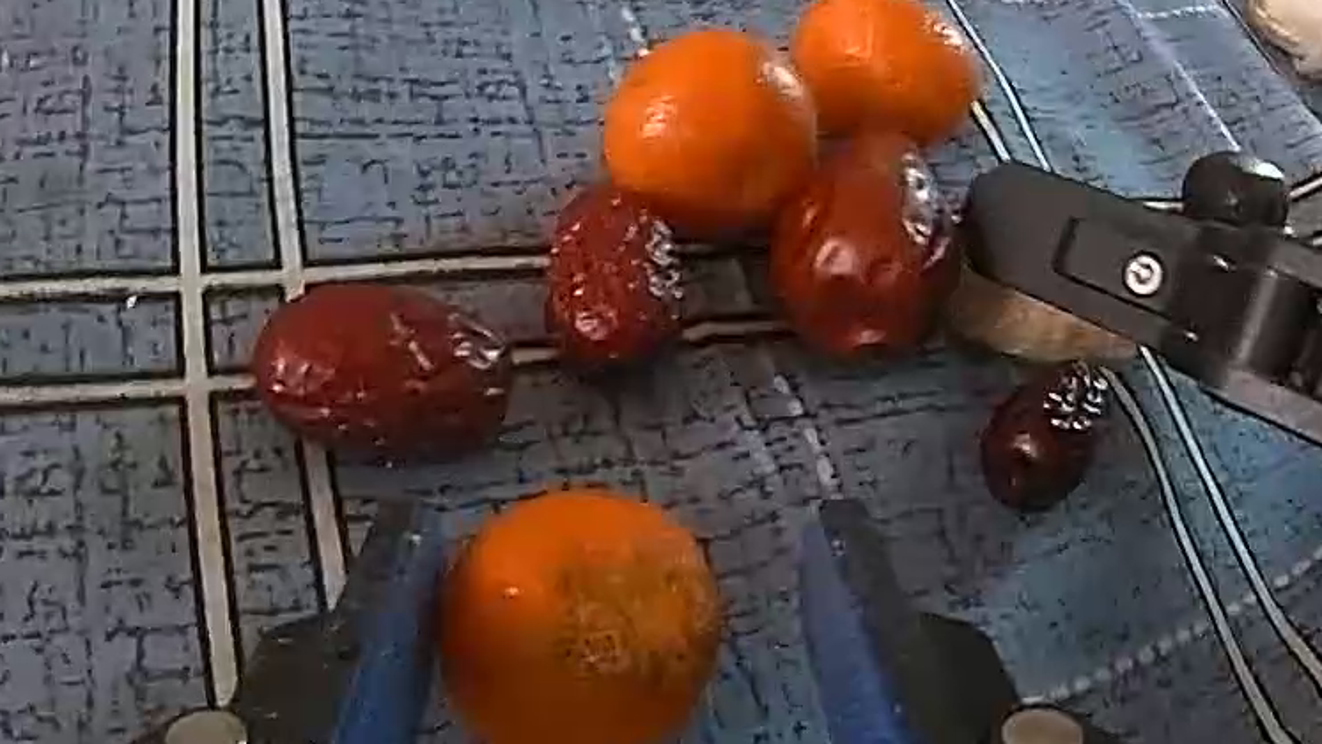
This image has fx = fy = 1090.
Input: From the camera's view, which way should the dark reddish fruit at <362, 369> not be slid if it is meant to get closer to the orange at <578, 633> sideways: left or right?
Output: left
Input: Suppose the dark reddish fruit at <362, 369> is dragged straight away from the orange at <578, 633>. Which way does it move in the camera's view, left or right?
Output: left
